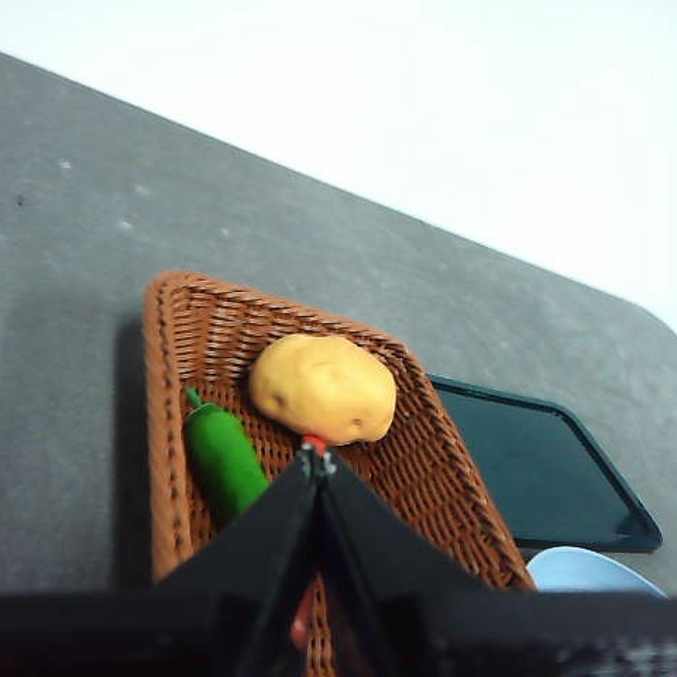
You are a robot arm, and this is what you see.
**Tell me whether the jaws would still fall short of the basket at pixel (168, 423) once pushed 26 cm along their axis. True or false?**
false

**Looking at the image, does the basket at pixel (168, 423) sit to the right of the end effector? True or false?**
false

